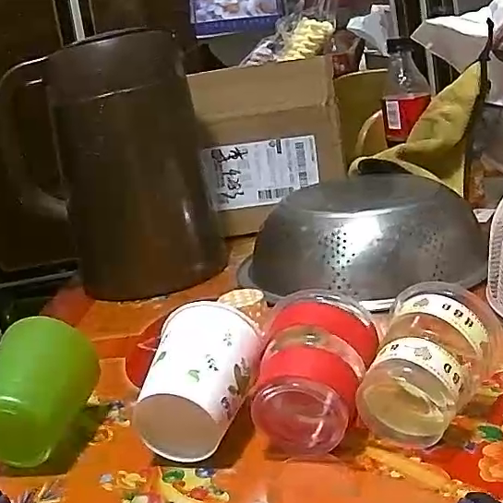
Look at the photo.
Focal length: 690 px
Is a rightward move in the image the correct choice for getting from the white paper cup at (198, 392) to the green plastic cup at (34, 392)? no
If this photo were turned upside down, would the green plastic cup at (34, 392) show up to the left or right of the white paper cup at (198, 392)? right
